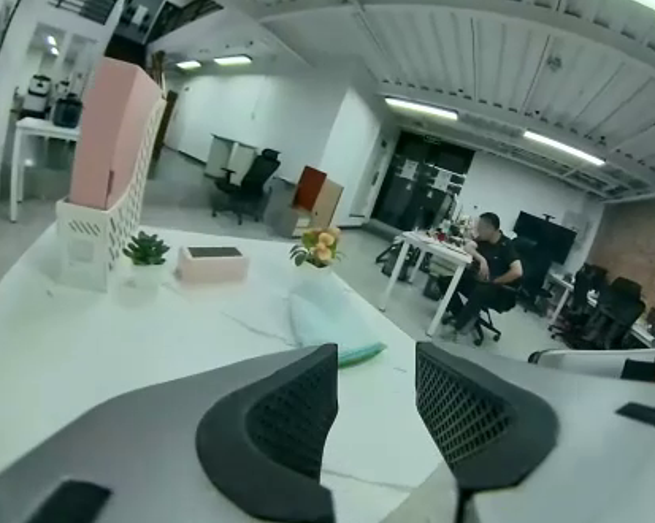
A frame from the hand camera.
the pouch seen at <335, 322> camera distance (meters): 0.42
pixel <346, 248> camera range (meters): 3.58
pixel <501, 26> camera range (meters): 1.11
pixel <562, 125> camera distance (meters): 1.93
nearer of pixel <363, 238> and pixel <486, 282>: pixel <486, 282>
